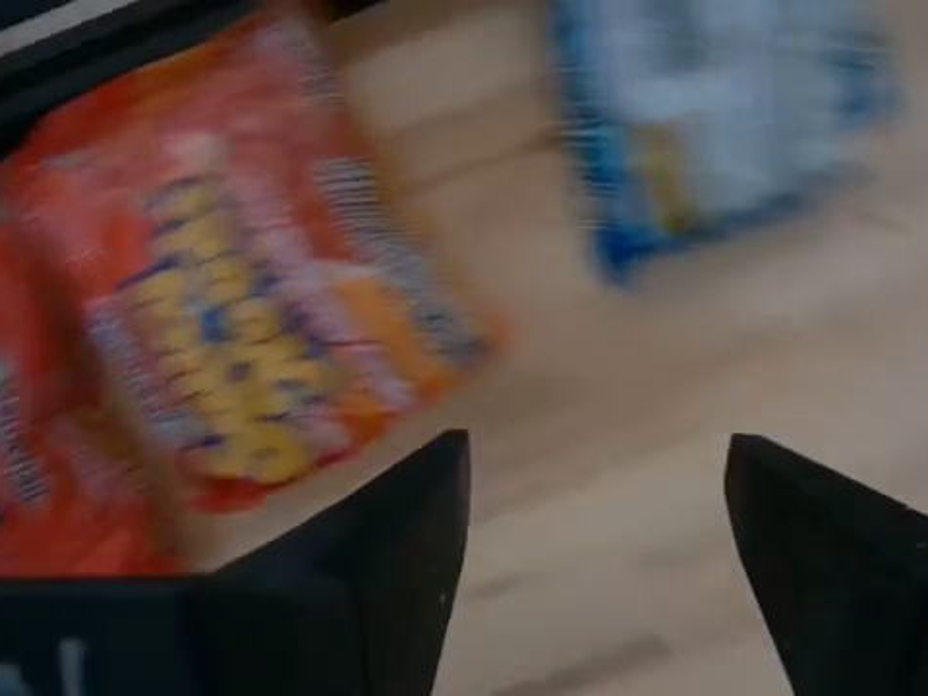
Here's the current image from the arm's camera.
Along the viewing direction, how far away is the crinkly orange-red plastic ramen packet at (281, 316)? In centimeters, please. 17.0
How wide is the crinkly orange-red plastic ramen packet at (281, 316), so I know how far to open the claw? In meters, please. 0.095
